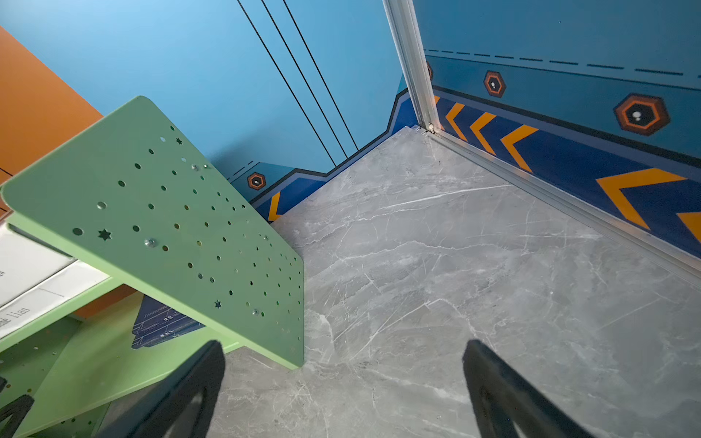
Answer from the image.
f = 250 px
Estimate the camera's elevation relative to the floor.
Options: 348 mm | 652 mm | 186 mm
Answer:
348 mm
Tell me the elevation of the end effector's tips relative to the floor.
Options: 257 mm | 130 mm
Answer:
257 mm
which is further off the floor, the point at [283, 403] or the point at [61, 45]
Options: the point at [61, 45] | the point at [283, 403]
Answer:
the point at [61, 45]
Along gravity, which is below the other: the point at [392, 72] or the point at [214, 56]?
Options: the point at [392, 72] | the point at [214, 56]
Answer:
the point at [392, 72]
